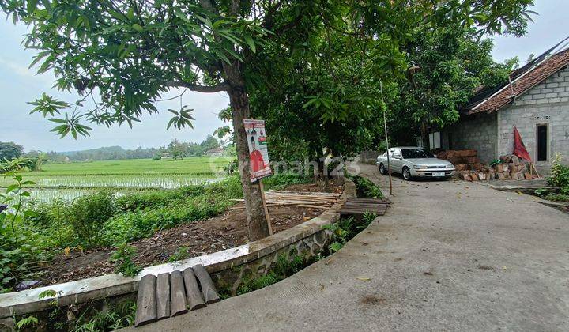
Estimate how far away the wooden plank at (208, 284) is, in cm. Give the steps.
Edges: (197, 264), (214, 302)
Real span ≈ 40.6 cm
Span in the image = sqrt((214 - 197)^2 + (302 - 264)^2) = 42 px
Focal length ≈ 270 px
Depth = focal length * real span / span in the image = 270 * 40.6 / 42 = 261.0 cm
